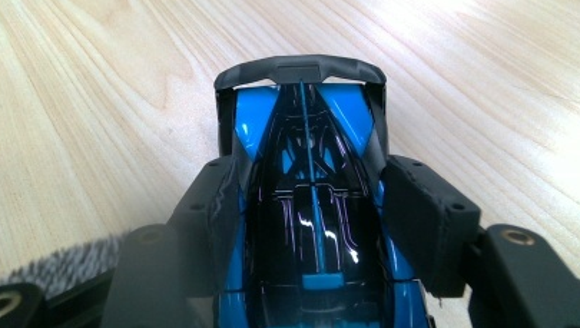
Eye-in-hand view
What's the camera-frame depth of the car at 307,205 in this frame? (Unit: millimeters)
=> The camera is 88 mm from the car at 307,205.
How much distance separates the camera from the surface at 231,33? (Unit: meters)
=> The surface at 231,33 sits about 0.183 m away.
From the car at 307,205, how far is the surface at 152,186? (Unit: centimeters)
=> About 8.0 cm, straight-line.
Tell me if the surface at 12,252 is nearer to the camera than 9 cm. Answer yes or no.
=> No.
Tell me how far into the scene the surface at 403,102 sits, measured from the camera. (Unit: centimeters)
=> It's roughly 16.2 cm from the lens.
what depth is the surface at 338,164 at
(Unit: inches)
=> Its depth is about 3.7 in.
